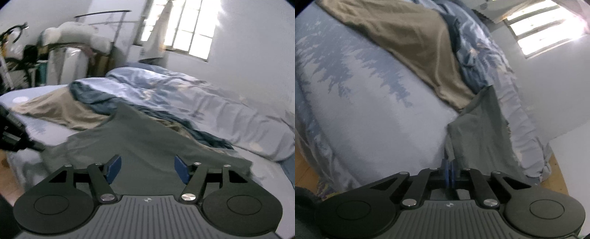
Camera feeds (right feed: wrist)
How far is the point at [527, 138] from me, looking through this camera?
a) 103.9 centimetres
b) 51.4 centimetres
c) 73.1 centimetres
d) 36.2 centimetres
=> a
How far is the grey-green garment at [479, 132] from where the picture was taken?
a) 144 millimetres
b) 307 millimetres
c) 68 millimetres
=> b
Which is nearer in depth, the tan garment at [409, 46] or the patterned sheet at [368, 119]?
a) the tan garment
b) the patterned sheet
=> b
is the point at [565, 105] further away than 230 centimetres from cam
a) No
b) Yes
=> a
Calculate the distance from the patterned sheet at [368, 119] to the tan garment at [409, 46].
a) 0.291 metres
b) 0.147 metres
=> b
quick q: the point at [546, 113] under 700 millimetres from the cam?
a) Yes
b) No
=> b
